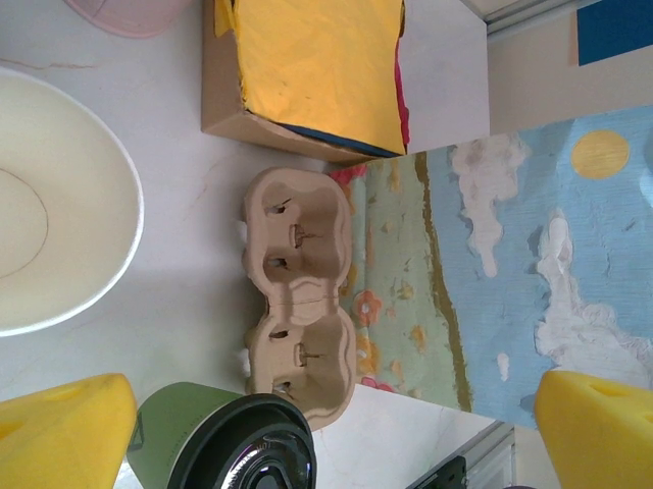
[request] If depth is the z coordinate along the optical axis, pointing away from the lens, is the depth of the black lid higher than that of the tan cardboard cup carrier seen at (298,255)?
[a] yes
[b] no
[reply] b
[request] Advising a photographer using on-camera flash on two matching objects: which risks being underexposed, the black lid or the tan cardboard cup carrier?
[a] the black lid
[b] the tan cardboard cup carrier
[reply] b
